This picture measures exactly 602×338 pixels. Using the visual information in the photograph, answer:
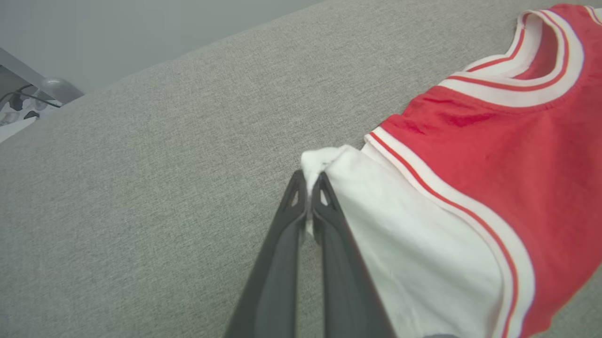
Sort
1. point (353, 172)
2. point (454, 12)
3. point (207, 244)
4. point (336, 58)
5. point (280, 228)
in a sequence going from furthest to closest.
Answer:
point (454, 12), point (336, 58), point (207, 244), point (353, 172), point (280, 228)

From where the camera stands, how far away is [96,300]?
0.473 feet

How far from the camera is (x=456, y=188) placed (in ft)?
0.468

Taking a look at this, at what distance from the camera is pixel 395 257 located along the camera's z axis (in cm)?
12.4

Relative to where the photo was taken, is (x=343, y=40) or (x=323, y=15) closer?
(x=343, y=40)

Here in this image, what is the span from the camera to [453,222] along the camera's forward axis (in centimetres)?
12.8

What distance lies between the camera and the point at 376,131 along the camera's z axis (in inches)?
6.72

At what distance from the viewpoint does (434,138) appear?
0.163 meters

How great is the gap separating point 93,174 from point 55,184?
0.124ft

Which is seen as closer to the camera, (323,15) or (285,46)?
(285,46)

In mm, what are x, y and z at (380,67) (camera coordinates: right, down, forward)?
(71, -84, 203)

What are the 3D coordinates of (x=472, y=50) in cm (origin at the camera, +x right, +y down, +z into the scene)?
(15.8, -10.2, 20.5)

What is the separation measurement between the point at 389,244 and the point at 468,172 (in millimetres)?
76

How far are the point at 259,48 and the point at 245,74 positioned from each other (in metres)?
0.039

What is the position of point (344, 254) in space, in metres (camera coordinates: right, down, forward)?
(0.012, 0.026, 0.065)

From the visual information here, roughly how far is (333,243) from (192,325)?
0.125 m

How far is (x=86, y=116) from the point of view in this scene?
21.4 cm

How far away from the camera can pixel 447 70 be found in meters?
0.197

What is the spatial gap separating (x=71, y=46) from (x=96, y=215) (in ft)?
1.261

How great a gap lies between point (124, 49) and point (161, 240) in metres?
0.424

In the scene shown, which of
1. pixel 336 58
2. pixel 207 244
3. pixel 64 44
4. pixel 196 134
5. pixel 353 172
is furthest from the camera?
pixel 64 44

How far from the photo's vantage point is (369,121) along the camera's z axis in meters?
0.180
